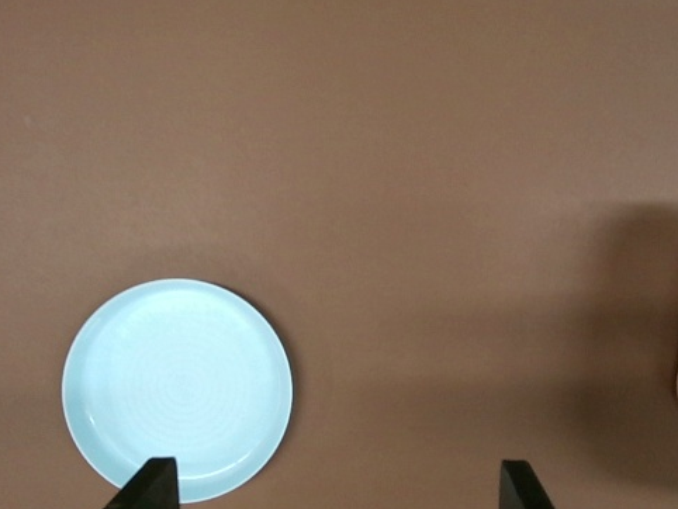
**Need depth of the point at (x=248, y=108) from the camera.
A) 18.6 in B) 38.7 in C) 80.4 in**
A

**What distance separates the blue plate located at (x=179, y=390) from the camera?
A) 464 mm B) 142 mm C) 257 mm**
A

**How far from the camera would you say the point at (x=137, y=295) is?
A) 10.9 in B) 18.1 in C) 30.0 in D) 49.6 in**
B

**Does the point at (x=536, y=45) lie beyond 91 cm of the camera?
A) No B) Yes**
A

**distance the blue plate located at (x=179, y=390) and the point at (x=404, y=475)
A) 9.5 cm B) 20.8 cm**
B

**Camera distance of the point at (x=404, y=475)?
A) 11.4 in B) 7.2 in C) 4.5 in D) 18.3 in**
D

